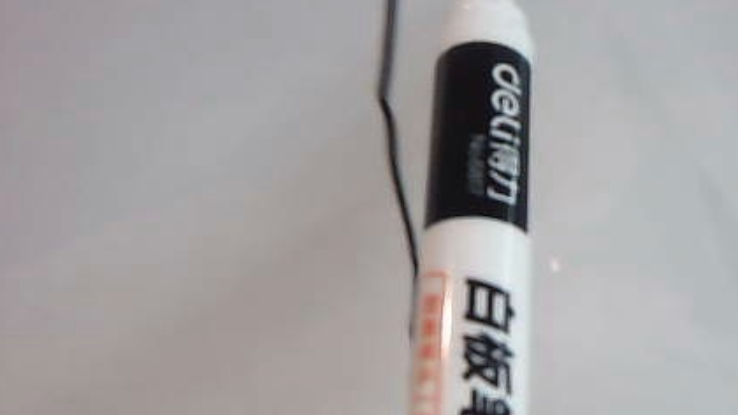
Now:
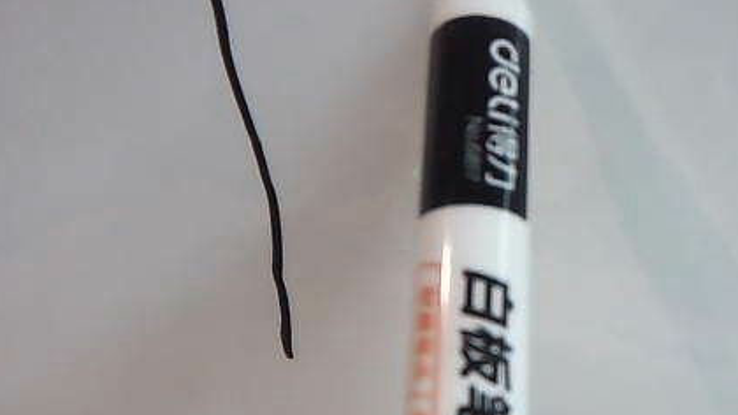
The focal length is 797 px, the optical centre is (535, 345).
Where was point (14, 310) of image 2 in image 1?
[173, 352]
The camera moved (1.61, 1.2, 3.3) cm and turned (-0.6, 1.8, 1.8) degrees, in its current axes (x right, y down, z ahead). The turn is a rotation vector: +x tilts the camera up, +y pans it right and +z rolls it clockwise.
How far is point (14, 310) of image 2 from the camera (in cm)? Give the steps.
Match in image 1: (173, 352)
Lens distortion: small
With the camera's turn undone = (173, 352) rotated by (0.6, -1.8, -1.8) degrees = (143, 356)
Parallax in x = 143 − 14 = 129 px
Pixels from centre = 143 − 535 = -392 px
Depth = (focal length × move right − pixels from centre × move ahead) / parallax = (797 × 1.61 − (-392) × 3.3) / 129 = (1283.17 − (-1293.6)) / 129 = 2576.77 / 129 = 20.0 cm
